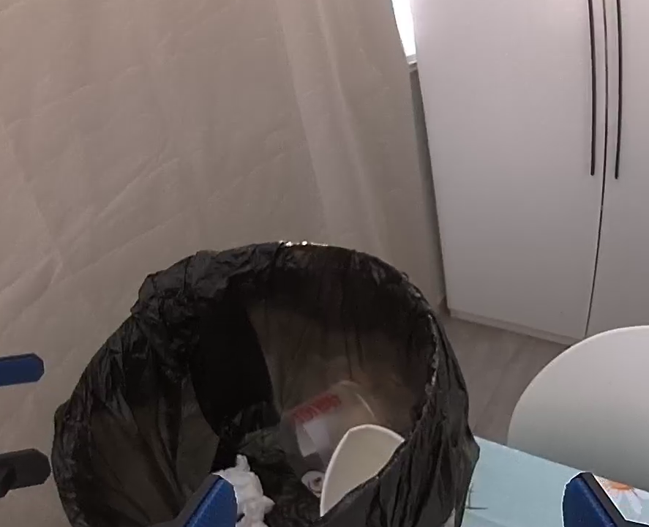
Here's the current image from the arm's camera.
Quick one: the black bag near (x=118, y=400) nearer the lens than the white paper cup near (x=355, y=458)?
No
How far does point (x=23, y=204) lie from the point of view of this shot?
Point (x=23, y=204) sits about 19.6 inches away.
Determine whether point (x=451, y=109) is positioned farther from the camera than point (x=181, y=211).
Yes
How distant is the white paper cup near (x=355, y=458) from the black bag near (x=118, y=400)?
Estimated: 6.9 inches.
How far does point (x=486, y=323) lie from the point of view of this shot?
Looks like 59.0 inches.
